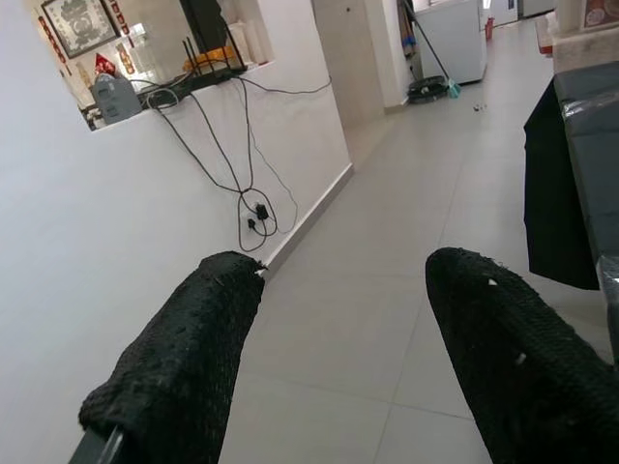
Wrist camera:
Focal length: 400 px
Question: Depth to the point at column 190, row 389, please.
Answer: 0.061 m

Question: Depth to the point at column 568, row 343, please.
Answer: 0.062 m

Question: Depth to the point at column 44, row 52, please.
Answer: 0.881 m

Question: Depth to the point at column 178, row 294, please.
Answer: 0.077 m

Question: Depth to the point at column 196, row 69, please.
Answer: 1.310 m

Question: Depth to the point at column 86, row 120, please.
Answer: 0.979 m

